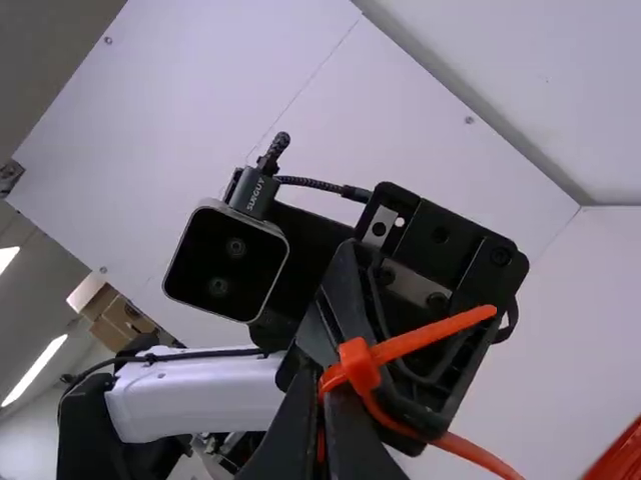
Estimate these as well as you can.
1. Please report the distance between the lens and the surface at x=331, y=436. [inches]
2.5 in.
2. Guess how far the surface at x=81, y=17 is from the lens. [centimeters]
76.6 cm.
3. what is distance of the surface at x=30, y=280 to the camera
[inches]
124.9 in.
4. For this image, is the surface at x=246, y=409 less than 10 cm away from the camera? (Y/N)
N.
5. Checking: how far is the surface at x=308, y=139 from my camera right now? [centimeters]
80.0 cm.
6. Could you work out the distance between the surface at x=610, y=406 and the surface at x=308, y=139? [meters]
0.645 m.
